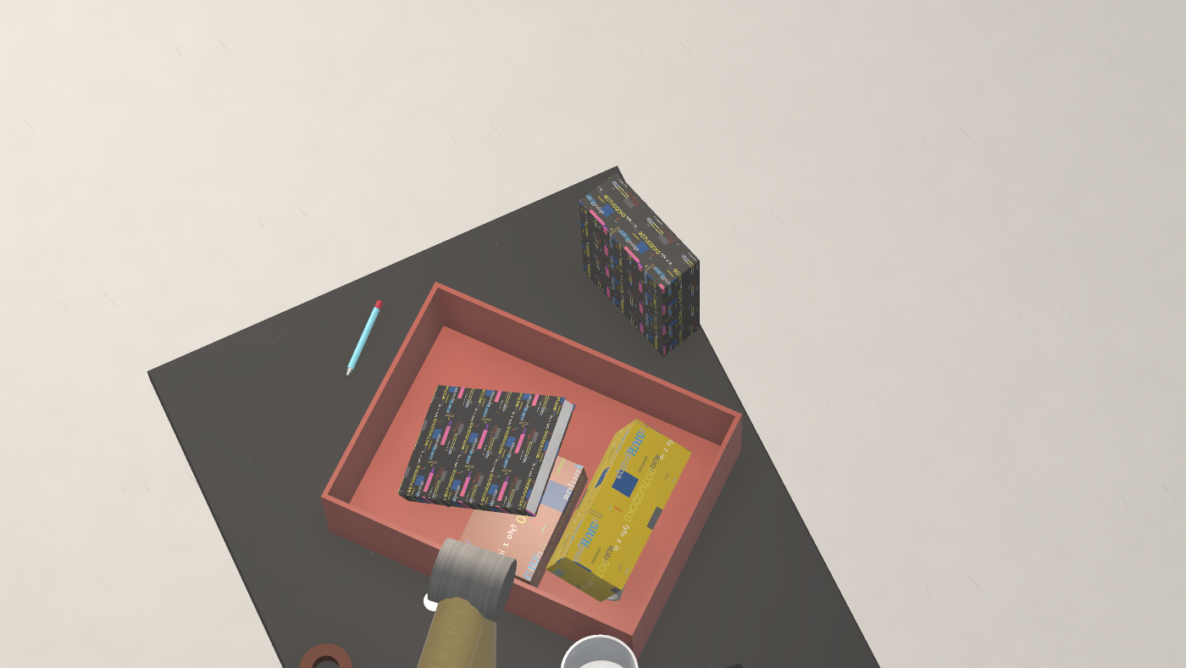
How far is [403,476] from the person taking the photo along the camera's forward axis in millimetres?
4657

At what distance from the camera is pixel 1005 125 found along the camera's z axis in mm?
5898

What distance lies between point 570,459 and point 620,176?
0.349m

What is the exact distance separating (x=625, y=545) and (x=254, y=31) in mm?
1719

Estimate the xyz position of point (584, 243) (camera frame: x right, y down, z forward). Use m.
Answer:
(-0.011, -0.108, 4.722)

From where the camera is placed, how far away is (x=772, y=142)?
589.7cm

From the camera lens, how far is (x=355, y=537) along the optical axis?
4.659 metres

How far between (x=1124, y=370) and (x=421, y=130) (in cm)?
110.7

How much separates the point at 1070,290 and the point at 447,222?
0.926 meters

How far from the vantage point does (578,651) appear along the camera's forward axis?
4553 mm

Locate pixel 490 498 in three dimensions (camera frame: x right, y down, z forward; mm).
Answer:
(-119, 190, 4554)

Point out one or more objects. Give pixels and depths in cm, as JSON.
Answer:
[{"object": "pen", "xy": [363, 336], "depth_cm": 477.2}, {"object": "box", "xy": [640, 264], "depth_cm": 458.5}]

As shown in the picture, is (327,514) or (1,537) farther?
(1,537)

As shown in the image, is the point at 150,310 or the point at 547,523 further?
the point at 150,310

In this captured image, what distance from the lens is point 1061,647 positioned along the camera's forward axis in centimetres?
558.2

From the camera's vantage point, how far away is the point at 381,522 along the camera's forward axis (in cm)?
456.0

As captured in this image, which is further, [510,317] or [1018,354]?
[1018,354]

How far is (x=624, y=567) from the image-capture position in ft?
14.806
